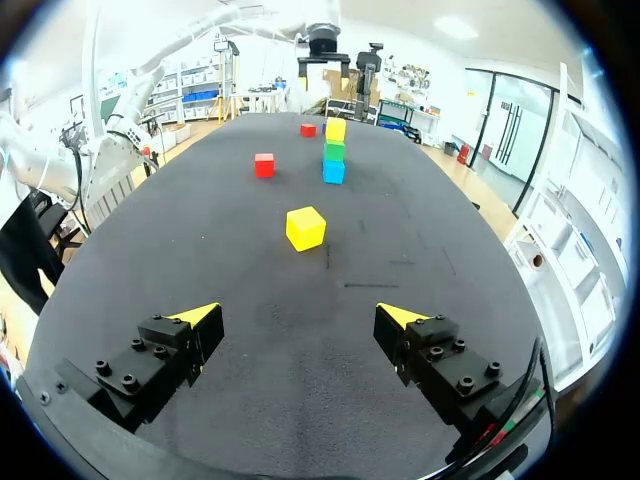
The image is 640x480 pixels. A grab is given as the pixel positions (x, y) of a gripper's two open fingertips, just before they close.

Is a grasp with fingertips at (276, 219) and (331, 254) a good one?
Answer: Yes

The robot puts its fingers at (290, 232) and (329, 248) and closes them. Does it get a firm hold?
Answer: No

